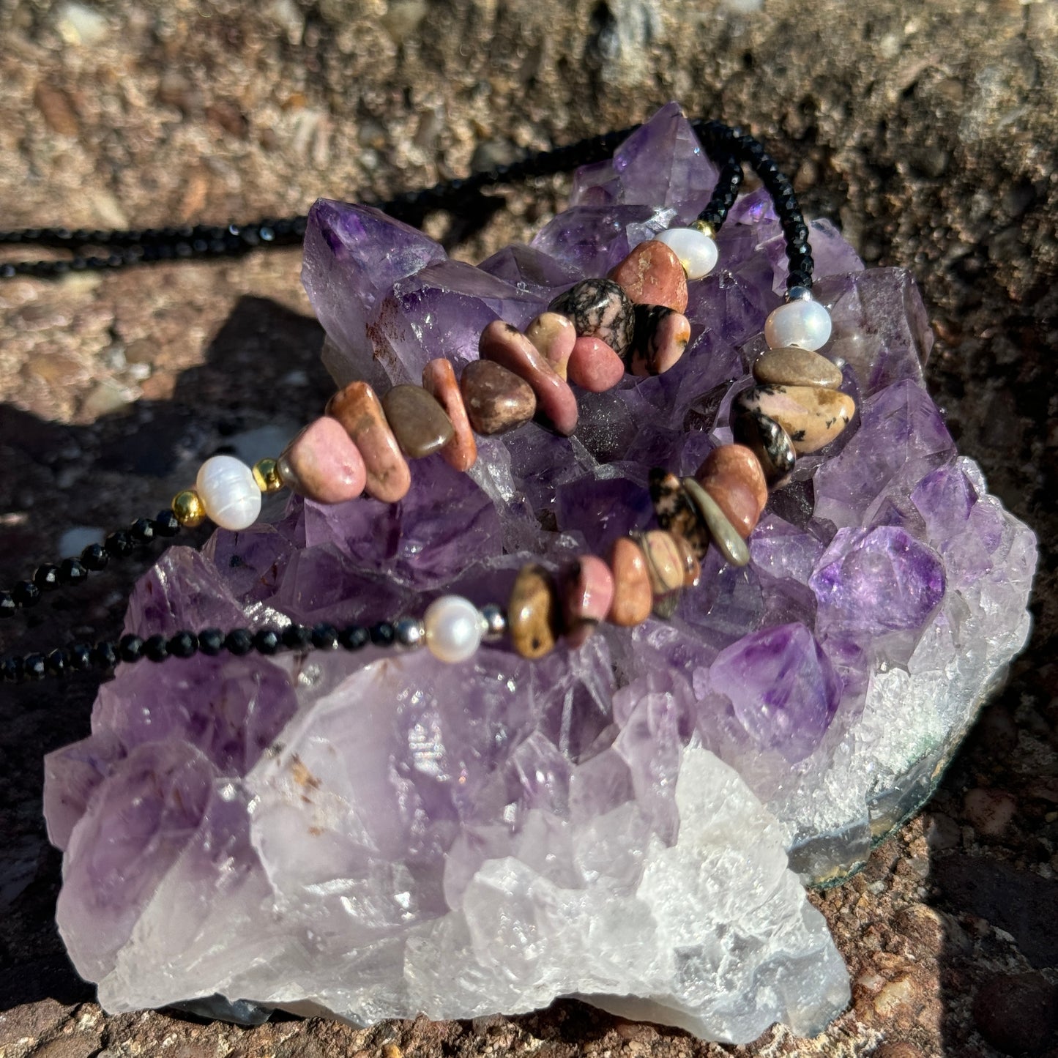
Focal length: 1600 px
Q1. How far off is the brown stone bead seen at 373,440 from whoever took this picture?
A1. approx. 0.133 m

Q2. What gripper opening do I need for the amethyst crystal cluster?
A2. approx. 0.084 m

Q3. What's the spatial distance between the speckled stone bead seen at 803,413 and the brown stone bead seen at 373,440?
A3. approx. 0.038 m

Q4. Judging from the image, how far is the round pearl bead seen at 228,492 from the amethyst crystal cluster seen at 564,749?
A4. approx. 0.036 m

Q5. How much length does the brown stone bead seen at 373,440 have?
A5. approx. 0.010 m

